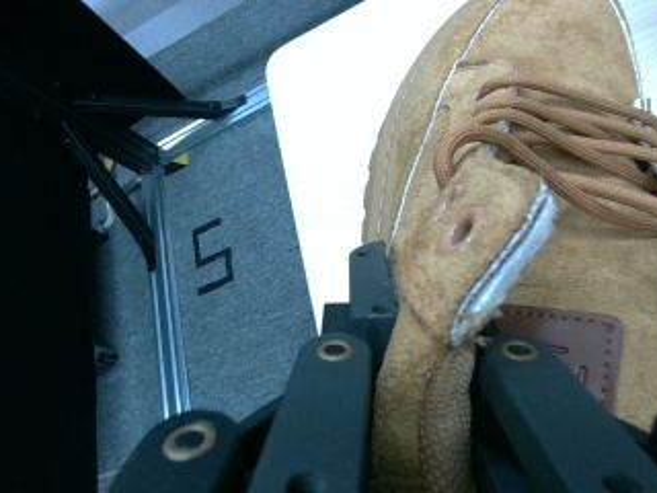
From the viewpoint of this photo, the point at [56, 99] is 1203mm away.
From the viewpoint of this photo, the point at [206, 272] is 1278mm away.
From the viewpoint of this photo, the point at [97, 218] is 1548mm away.
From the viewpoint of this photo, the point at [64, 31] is 1106mm away.
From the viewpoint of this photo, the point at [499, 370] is 66mm away.
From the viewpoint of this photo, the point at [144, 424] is 1216mm away.
